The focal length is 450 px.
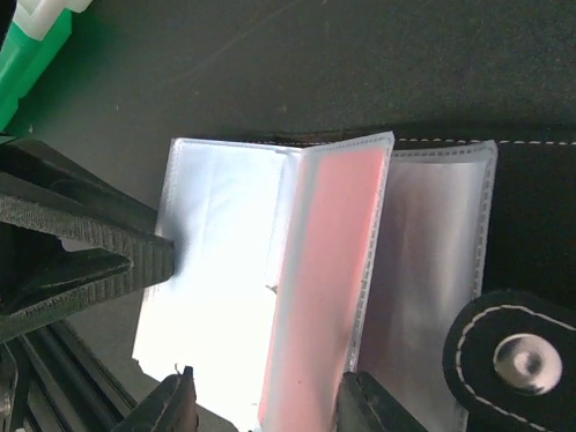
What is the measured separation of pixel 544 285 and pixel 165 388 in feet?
0.264

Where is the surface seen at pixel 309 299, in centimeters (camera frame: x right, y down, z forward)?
(0.5, 2.2, 11.6)

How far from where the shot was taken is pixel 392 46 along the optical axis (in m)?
0.133

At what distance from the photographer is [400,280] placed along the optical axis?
0.361ft

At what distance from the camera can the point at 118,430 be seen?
6.4 cm

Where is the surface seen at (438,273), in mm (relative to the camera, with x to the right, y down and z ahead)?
(34, 13, 104)

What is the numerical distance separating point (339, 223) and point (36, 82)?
0.349 metres

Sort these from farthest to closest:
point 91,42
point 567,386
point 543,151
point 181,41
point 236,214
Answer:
point 91,42 → point 181,41 → point 236,214 → point 543,151 → point 567,386

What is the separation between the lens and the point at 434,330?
4.02 inches

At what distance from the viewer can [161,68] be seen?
0.726 feet

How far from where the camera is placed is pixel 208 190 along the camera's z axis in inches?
6.47

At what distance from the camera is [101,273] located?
0.159m

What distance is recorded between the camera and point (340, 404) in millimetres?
91

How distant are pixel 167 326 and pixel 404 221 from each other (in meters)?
0.105

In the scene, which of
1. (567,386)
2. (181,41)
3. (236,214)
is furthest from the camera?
(181,41)

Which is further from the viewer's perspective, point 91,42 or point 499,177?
point 91,42

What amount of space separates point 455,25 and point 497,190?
4.5cm

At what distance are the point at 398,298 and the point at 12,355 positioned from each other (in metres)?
0.311

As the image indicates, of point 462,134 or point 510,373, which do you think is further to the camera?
point 462,134

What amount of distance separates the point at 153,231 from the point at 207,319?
5.1 centimetres

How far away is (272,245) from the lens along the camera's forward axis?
5.59 inches

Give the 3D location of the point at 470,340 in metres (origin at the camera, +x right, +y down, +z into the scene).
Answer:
(0.034, 0.024, 0.087)
